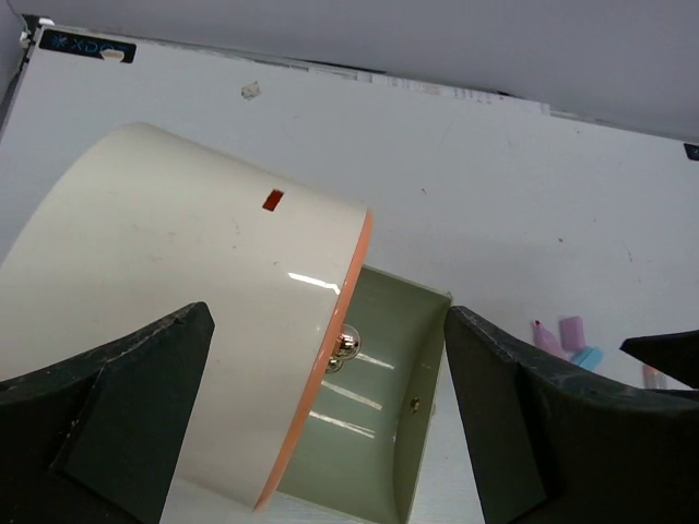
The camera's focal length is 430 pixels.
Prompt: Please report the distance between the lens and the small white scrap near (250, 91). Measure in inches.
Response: The small white scrap near (250, 91) lies at roughly 22.5 inches from the camera.

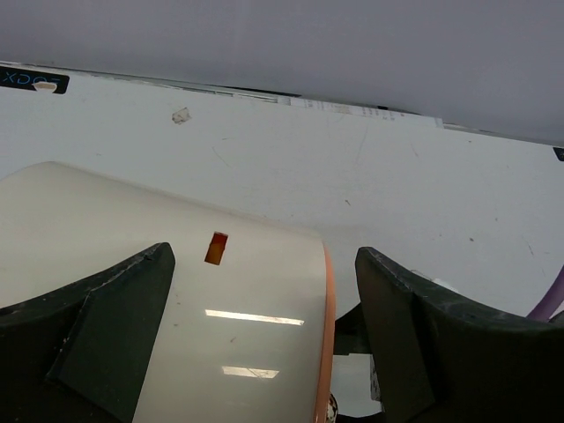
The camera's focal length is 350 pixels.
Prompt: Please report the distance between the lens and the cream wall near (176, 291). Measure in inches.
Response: The cream wall near (176, 291) lies at roughly 5.8 inches from the camera.

